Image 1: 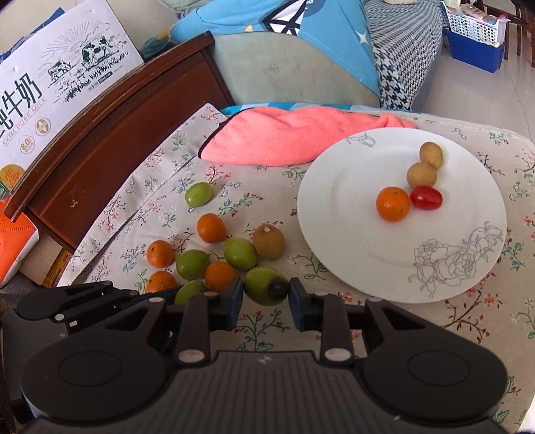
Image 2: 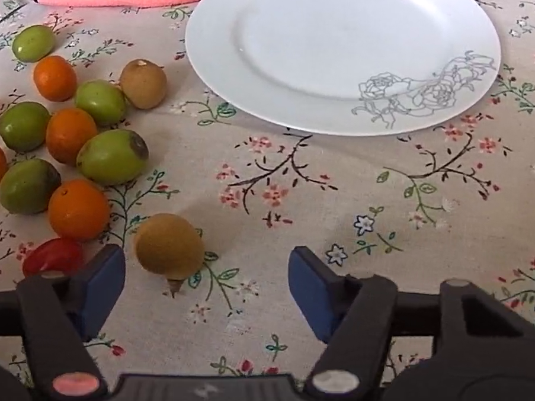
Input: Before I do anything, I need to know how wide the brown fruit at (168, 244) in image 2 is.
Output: About 3.2 centimetres.
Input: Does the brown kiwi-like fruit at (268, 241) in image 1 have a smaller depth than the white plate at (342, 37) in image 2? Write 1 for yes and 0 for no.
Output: 1
